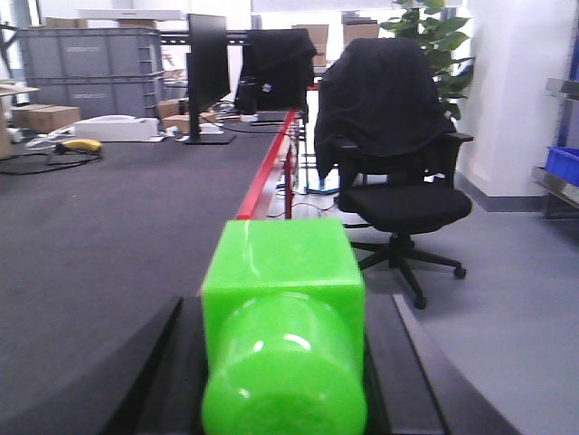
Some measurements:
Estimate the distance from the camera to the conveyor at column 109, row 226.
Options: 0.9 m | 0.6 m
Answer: 0.9 m
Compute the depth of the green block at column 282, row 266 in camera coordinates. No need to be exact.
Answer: 0.1 m
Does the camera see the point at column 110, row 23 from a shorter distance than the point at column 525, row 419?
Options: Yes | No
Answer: No
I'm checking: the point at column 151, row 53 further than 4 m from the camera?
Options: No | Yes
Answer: No
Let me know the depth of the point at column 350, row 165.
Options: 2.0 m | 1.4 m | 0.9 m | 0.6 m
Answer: 2.0 m
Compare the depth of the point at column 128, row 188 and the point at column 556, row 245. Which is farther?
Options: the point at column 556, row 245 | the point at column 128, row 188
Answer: the point at column 556, row 245
